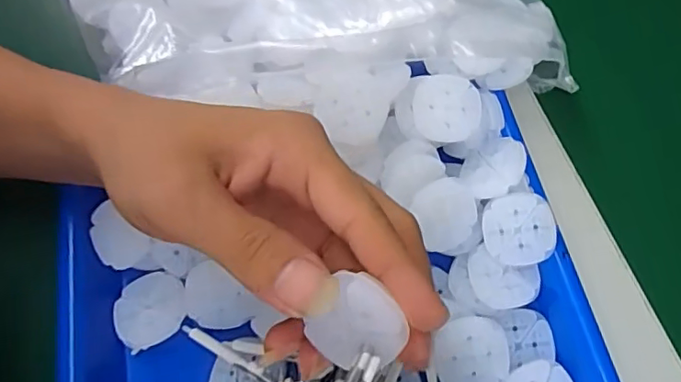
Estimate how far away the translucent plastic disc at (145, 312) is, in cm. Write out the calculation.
Edges: (149, 273), (148, 348)
Real span: about 3.9 cm
Apparent span = sqrt((149 - 148)^2 + (348 - 273)^2) = 75 px
Focal length: about 550 px
Depth = focal length * real span / apparent span = 550 * 3.9 / 75 = 28.6 cm
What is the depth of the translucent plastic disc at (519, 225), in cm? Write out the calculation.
Edges: (481, 229), (556, 229)
Real span: about 3.7 cm
Apparent span = 556 - 481 = 75 px
Depth = focal length * real span / apparent span = 550 * 3.7 / 75 = 27.1 cm
